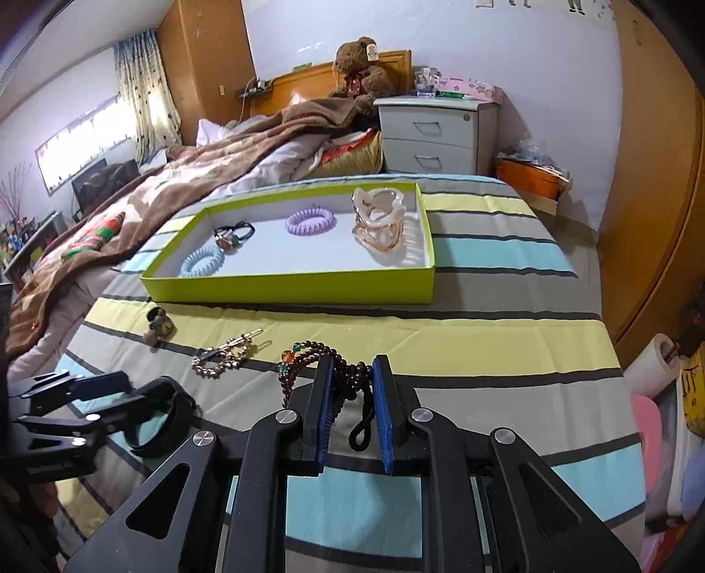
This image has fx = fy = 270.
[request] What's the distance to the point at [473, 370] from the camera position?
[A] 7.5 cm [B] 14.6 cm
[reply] B
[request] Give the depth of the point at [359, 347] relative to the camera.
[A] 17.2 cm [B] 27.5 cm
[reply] A
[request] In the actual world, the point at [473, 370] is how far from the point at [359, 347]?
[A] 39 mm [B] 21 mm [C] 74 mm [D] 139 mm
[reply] C
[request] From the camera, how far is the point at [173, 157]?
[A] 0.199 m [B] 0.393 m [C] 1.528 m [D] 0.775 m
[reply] C
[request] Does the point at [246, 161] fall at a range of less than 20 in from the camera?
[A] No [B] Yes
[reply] A
